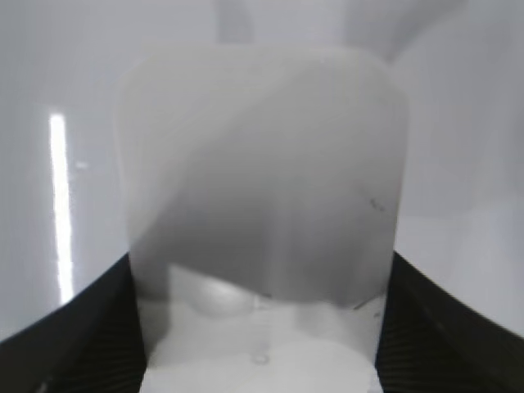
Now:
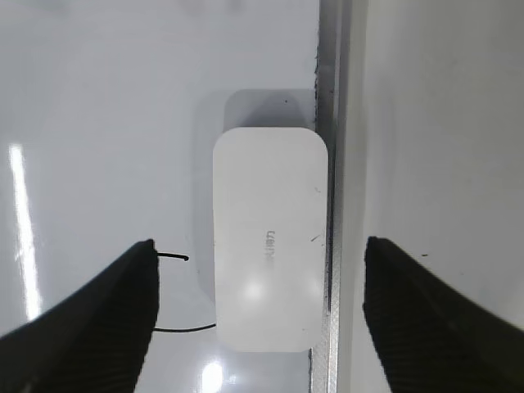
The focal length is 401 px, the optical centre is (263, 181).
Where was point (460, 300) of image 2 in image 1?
on the gripper
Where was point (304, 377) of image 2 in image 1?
out of view
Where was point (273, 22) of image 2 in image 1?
out of view
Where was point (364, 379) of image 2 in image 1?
out of view
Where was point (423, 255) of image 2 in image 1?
out of view
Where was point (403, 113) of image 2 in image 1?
out of view
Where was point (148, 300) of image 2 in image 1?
on the gripper
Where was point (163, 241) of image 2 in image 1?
hidden
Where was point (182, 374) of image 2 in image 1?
out of view
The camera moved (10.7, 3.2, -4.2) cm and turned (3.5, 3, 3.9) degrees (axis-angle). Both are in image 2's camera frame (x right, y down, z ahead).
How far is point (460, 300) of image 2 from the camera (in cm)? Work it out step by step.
Same point in image 1: it moves with the camera, so can't triangulate
Depth ≈ 8.2 cm
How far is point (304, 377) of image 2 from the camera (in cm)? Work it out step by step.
Same point in image 1: out of view, so can't triangulate
Depth ≈ 27.0 cm
